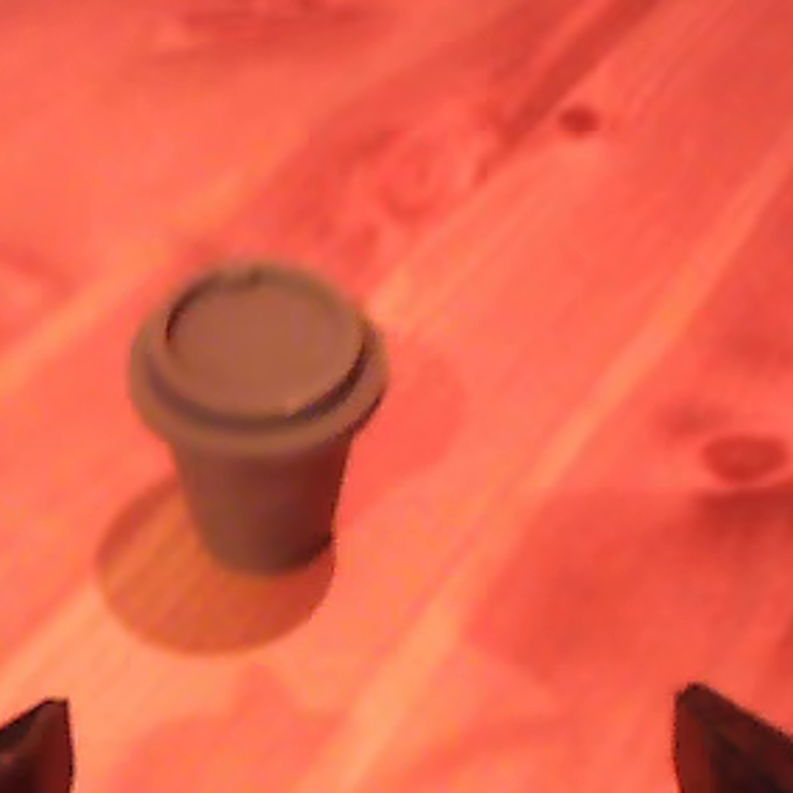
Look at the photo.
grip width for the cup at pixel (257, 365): 0.032 meters
